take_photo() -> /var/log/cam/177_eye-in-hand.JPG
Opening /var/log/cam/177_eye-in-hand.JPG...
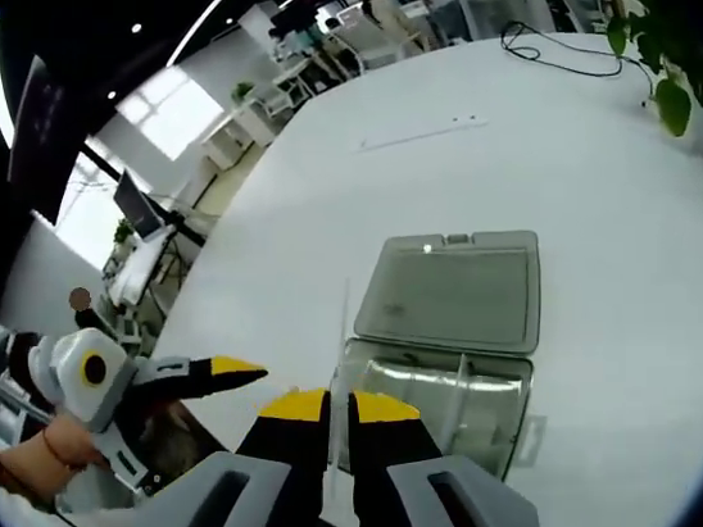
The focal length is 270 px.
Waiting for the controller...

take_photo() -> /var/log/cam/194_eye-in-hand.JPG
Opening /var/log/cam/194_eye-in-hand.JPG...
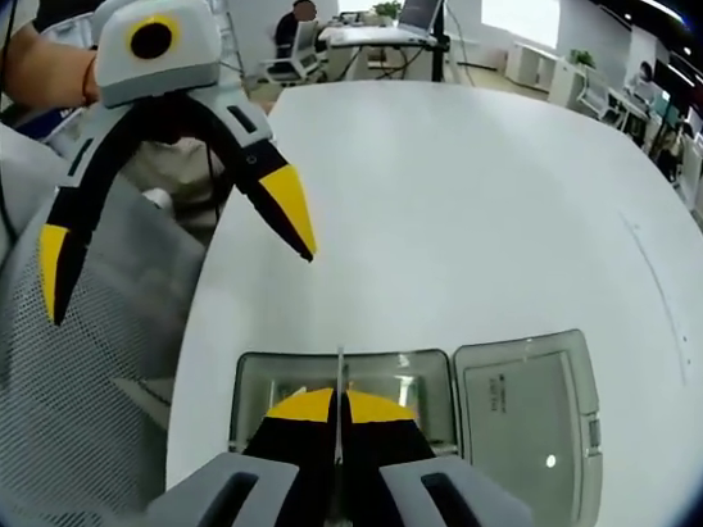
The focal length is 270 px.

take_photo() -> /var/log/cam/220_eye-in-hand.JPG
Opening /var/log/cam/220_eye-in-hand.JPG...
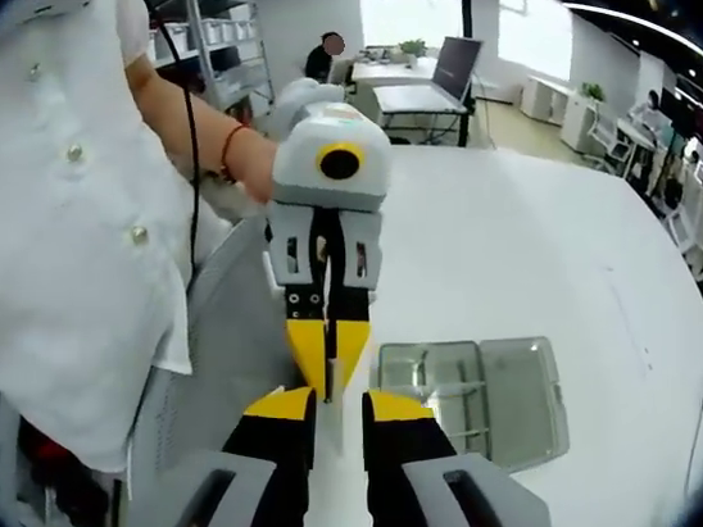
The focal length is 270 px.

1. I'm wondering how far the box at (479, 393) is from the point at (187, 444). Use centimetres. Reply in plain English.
The box at (479, 393) lies at a distance from the point at (187, 444) of about 30.0 cm.
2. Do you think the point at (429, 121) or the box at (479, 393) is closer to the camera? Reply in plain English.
Of the two, the point at (429, 121) and the box at (479, 393), the one nearest the camera is the box at (479, 393).
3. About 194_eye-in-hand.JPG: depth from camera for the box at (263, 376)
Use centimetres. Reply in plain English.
The distance from the camera to the box at (263, 376) is 13.8 cm.
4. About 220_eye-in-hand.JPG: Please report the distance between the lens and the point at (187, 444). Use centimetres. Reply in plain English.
The distance from the camera to the point at (187, 444) comes out to 16.8 cm.
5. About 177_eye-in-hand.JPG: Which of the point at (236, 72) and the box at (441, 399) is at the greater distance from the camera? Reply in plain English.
Checking the point at (236, 72) against the box at (441, 399), the farther from the camera turns out to be the point at (236, 72).
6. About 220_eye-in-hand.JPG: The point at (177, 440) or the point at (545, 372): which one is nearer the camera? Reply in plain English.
From the camera's viewpoint, the closer of the point at (177, 440) and the point at (545, 372) is the point at (177, 440).
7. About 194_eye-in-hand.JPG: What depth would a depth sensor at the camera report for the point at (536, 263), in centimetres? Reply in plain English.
The camera sees the point at (536, 263) at a depth of 21.6 cm.
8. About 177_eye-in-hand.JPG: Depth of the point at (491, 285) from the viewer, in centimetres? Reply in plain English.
Looking through the camera, the point at (491, 285) is about 21.5 cm away.
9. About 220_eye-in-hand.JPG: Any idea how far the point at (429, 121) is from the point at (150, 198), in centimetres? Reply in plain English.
The real-world distance between the point at (429, 121) and the point at (150, 198) is approximately 277.2 cm.
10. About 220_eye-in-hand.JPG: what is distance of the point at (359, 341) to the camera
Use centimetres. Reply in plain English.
The distance from the camera to the point at (359, 341) comes out to 15.9 cm.
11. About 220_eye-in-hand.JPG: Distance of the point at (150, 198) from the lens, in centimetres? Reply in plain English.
The depth at the point at (150, 198) is 17.1 cm.
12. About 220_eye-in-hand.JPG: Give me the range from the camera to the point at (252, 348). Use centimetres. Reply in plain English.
Seen from the camera, the point at (252, 348) lies at a depth of 28.3 cm.
